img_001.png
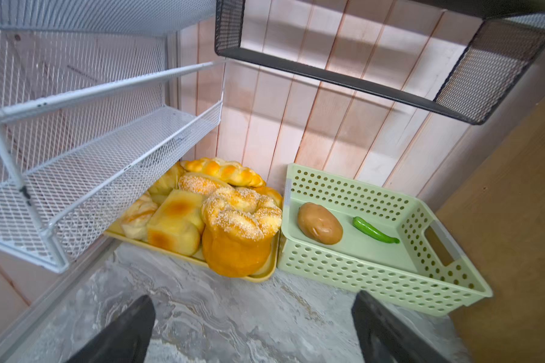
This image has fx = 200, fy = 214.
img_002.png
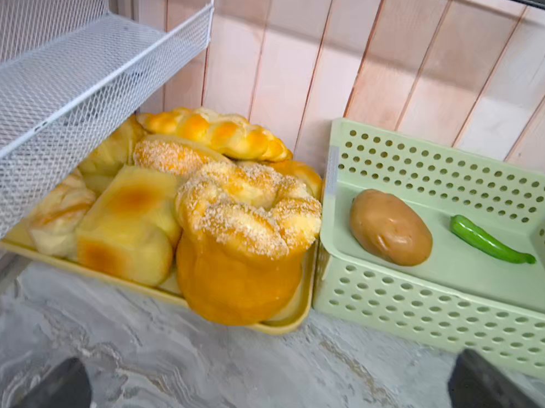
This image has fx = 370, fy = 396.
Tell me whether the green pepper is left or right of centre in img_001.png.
Right

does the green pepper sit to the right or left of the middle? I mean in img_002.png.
Right

